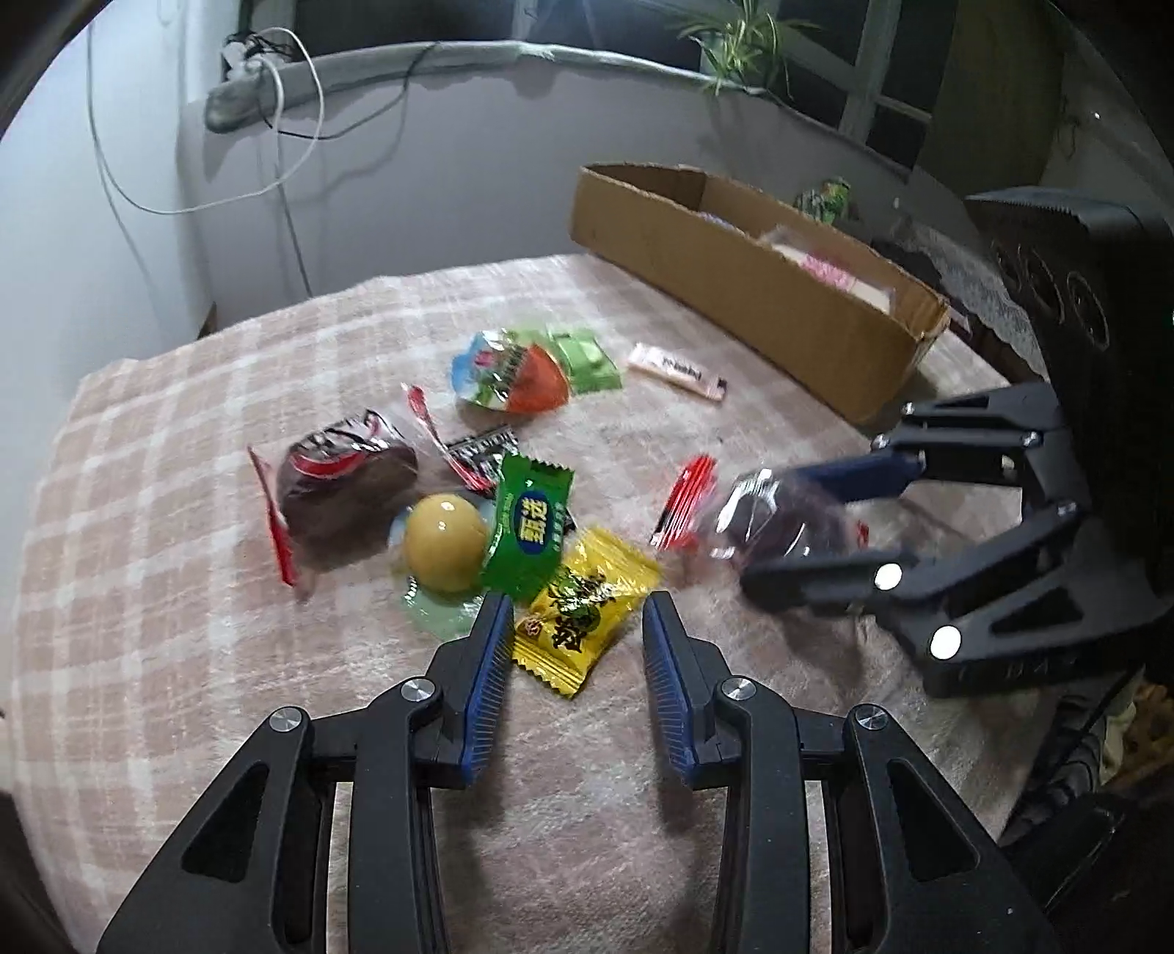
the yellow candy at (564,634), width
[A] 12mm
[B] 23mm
[B] 23mm
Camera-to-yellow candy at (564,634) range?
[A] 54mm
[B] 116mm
[B] 116mm
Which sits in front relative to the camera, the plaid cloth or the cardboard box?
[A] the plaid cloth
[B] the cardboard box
[A] the plaid cloth
